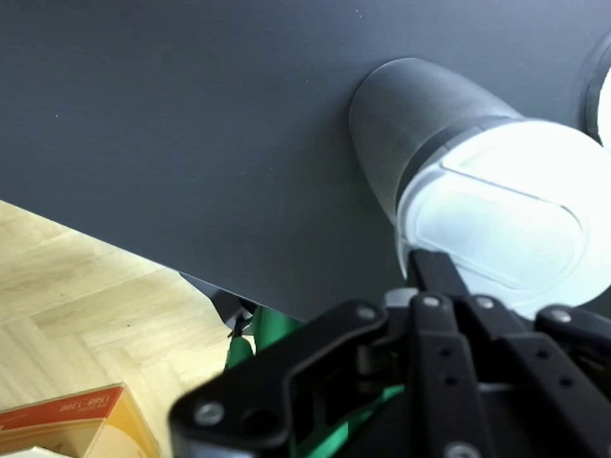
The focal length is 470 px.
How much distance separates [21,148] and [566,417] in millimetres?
439

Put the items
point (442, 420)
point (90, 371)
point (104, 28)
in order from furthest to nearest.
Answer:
1. point (90, 371)
2. point (104, 28)
3. point (442, 420)

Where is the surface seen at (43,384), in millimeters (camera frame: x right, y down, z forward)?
(-789, 473, 1494)

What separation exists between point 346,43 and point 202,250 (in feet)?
0.729

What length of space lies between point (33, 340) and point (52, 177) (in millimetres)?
1214

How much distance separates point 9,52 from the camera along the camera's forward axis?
0.372m

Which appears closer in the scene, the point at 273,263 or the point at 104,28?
the point at 104,28

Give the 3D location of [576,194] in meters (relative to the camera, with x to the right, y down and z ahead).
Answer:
(0.096, -0.012, 0.157)

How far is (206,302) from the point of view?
1362 mm

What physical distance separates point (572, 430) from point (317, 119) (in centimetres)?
34.1

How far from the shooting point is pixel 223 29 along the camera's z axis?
361 millimetres

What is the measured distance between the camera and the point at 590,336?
0.106 metres

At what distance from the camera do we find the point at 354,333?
0.364ft

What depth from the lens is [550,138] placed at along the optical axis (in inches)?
6.00

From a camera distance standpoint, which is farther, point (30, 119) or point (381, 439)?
point (30, 119)

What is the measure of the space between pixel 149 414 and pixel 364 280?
1335 mm

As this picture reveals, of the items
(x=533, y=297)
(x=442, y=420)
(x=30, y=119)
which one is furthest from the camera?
(x=30, y=119)

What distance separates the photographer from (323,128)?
391mm

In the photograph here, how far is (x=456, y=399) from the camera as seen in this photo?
80 millimetres

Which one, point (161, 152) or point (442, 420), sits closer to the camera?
point (442, 420)

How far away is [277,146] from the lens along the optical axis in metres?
0.398

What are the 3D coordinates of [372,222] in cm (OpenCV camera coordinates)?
(6.2, -0.6, 42.8)

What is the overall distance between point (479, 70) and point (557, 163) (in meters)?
0.245
